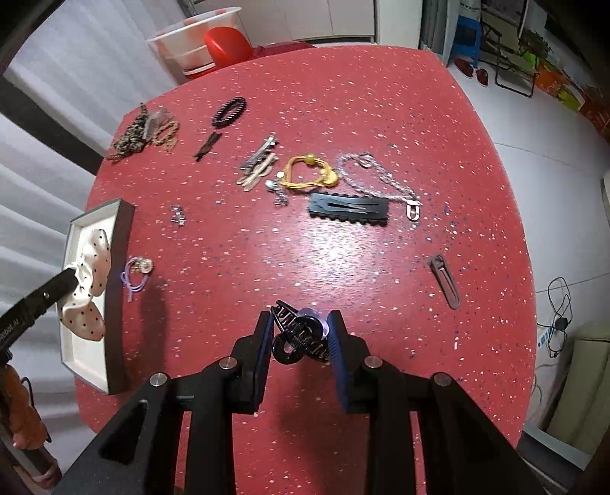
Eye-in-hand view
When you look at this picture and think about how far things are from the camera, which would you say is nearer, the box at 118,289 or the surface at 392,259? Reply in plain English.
Closer: the surface at 392,259
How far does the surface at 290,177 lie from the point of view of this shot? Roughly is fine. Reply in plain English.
25 cm or so.
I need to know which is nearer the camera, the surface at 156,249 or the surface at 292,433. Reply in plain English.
The surface at 292,433, it seems.
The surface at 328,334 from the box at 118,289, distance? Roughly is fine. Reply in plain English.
I'd say 31 cm.
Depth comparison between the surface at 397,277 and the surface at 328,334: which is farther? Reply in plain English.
Farther: the surface at 397,277
